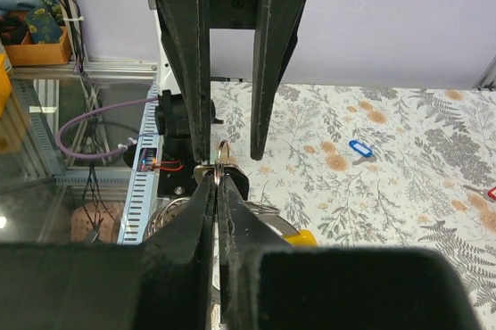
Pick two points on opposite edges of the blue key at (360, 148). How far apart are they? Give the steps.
Physical span ≈ 4.9 cm
Endpoints: (350, 141), (372, 156)
Span in the image = √((372 - 350)² + (156 - 141)²) = 27 px
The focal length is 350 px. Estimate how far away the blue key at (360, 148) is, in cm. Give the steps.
Depth = focal length × physical span / span in the image = 350 × 4.9 / 27 = 63.5 cm
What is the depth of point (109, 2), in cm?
73.9
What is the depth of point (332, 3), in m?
0.751
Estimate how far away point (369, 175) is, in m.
0.621
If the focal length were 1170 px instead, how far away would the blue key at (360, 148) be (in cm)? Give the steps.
Depth = focal length × physical span / span in the image = 1170 × 4.9 / 27 = 212.3 cm
